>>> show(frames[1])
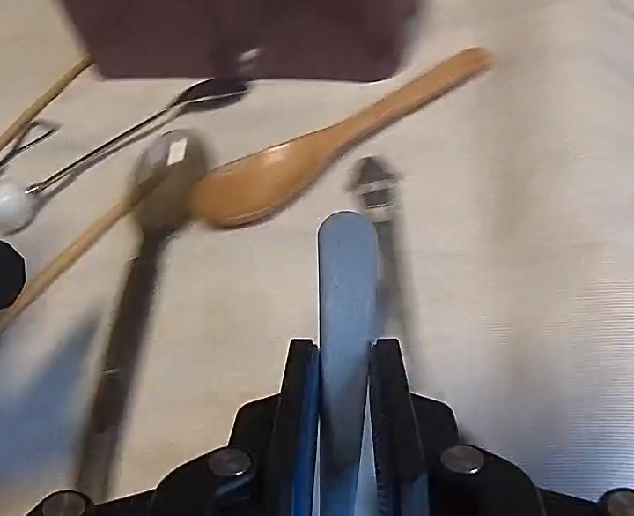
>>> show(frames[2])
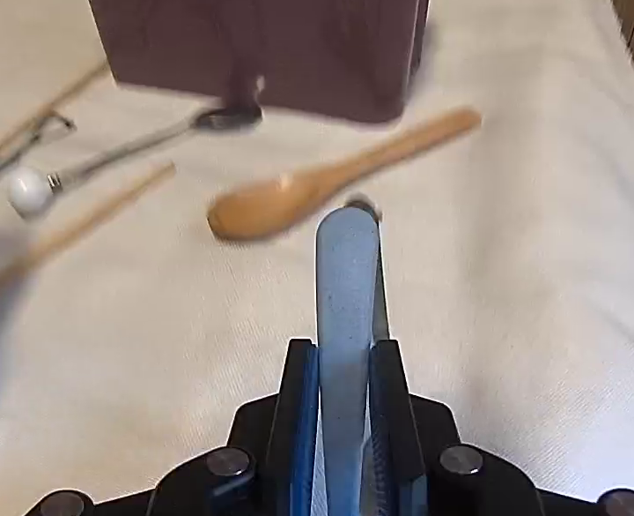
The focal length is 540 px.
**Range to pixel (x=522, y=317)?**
7.4 inches, roughly.

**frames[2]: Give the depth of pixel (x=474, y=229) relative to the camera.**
It's 8.6 inches away.

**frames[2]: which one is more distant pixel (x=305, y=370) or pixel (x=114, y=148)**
The farther one is pixel (x=114, y=148).

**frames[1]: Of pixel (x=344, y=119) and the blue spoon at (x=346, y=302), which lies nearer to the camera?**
It's the blue spoon at (x=346, y=302).

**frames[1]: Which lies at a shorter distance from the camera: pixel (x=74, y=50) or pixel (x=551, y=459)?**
Pixel (x=551, y=459) is in front.

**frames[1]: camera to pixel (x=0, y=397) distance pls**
Pixel (x=0, y=397) sits about 6.7 inches away.

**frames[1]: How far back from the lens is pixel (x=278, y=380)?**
It's 6.2 inches away.

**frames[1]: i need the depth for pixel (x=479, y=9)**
Estimated at 9.7 inches.

